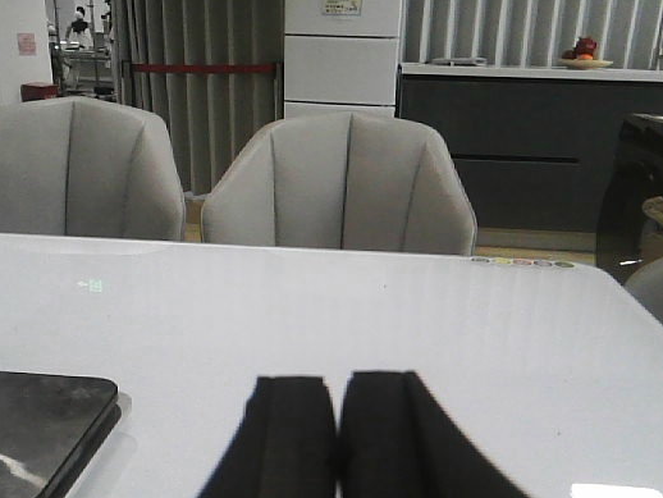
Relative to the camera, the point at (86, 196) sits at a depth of 1.201 m.
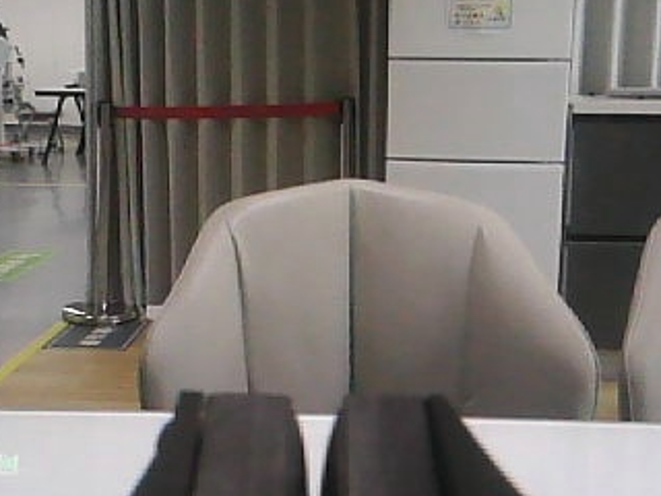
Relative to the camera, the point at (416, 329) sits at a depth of 1.174 m.
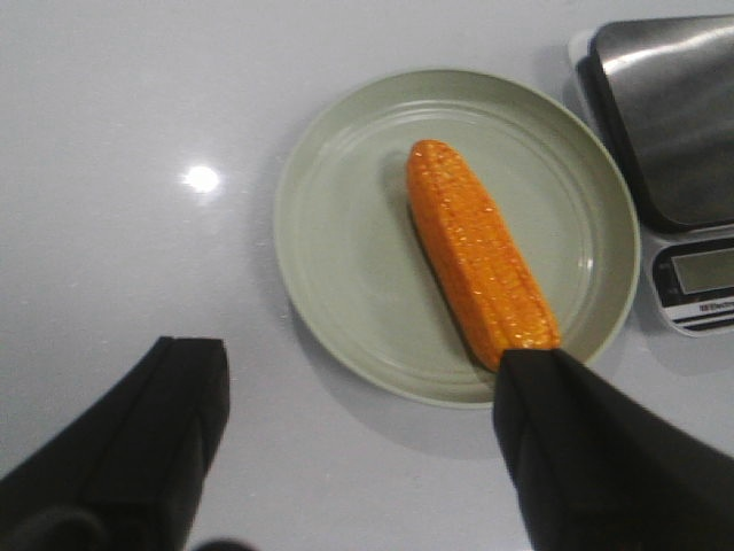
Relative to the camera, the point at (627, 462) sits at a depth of 0.075 m.
